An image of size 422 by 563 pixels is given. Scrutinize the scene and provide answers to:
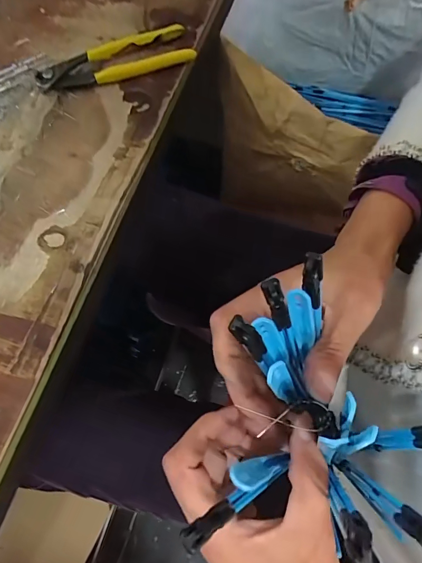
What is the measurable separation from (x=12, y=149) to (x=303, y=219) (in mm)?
452

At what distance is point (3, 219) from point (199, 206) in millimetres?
207

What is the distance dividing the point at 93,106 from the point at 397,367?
36.4 centimetres

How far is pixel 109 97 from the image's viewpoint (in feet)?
1.270

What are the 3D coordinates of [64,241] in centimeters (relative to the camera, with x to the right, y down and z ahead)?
(-12.8, -3.5, 32.7)

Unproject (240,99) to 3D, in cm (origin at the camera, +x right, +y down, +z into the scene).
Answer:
(4.0, -24.6, 50.4)

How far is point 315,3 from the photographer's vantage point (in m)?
0.671

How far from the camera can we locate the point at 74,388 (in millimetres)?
361

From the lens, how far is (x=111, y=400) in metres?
0.370

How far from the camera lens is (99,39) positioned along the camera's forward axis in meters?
0.420

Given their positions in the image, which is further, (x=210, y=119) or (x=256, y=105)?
(x=210, y=119)

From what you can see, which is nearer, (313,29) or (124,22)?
(124,22)

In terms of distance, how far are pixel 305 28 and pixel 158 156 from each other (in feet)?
1.205

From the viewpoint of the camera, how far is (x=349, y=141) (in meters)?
0.432

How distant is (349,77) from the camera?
0.775 meters

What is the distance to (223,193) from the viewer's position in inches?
26.91

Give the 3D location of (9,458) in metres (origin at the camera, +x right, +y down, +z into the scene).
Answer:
(-0.144, 0.127, 0.268)

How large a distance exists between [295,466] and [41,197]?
1.000ft

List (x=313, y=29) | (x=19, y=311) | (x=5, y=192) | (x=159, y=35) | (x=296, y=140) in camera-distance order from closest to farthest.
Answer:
1. (x=19, y=311)
2. (x=5, y=192)
3. (x=159, y=35)
4. (x=296, y=140)
5. (x=313, y=29)

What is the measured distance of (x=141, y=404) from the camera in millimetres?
375

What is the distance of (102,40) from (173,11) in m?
0.090

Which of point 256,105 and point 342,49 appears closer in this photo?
point 256,105

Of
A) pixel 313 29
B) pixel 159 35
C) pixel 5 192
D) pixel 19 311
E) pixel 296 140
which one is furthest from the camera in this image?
pixel 313 29
